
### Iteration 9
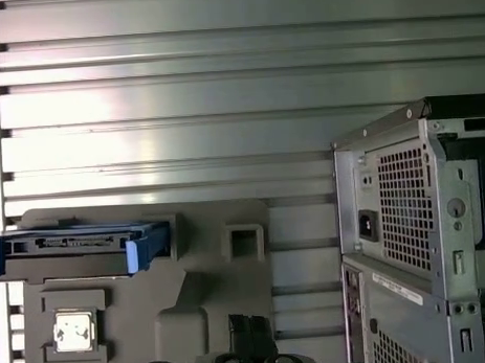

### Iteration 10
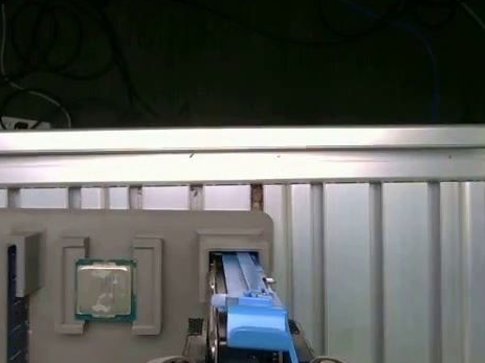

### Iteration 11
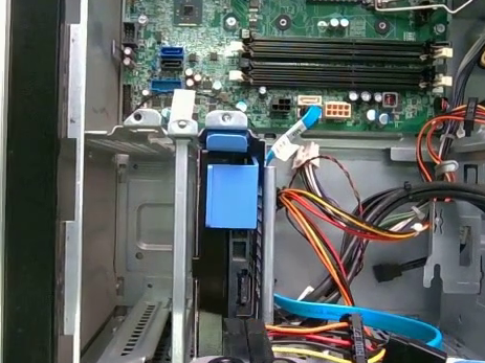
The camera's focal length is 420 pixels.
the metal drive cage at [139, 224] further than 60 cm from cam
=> No.
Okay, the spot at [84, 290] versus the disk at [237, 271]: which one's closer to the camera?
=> The disk at [237, 271].
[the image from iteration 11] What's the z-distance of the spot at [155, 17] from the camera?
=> About 30.9 cm.
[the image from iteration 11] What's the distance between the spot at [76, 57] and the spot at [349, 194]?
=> Close to 23.4 cm.
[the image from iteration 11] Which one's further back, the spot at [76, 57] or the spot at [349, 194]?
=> The spot at [349, 194] lies farther out.
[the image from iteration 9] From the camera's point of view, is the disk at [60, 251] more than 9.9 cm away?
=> Yes.
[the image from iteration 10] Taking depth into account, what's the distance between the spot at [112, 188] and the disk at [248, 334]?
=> I'd say 17.7 cm.
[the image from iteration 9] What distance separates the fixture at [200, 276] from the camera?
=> It's roughly 36.4 cm from the lens.
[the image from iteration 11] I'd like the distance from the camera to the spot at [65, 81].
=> About 15.6 cm.
